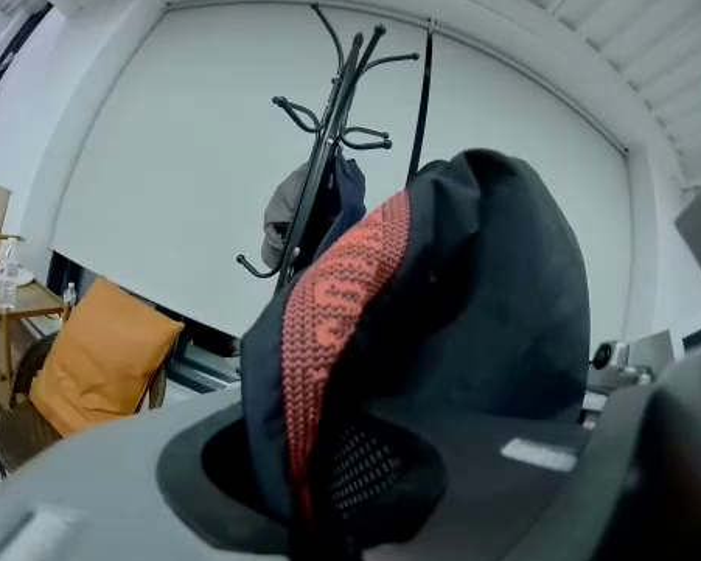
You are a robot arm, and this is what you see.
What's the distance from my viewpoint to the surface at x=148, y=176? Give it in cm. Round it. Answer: 74 centimeters
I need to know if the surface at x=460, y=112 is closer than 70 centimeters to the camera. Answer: no
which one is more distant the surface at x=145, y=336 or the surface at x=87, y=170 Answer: the surface at x=87, y=170
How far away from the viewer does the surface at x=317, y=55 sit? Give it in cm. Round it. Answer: 85 centimeters
